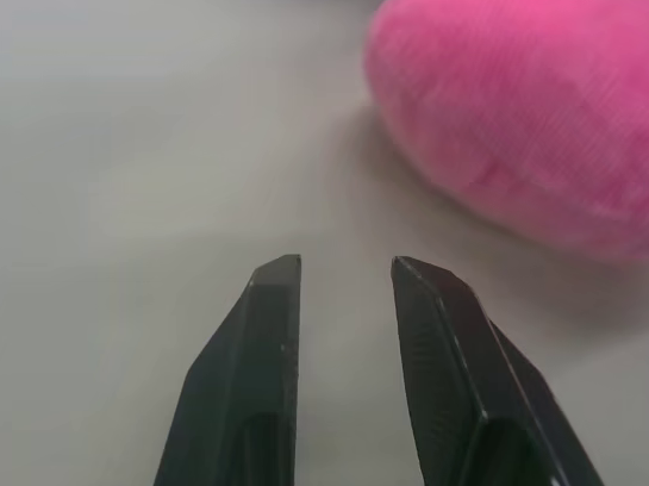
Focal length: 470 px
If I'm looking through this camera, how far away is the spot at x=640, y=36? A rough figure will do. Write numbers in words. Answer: ten centimetres
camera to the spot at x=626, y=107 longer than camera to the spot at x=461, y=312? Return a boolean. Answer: true
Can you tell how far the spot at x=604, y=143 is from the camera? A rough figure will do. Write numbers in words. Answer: ten centimetres
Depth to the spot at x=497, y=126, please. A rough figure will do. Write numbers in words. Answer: ten centimetres
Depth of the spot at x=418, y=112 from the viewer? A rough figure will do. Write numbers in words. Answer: eleven centimetres
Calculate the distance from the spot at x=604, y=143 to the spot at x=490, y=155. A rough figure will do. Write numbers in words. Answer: two centimetres
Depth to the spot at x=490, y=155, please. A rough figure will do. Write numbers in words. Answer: eleven centimetres
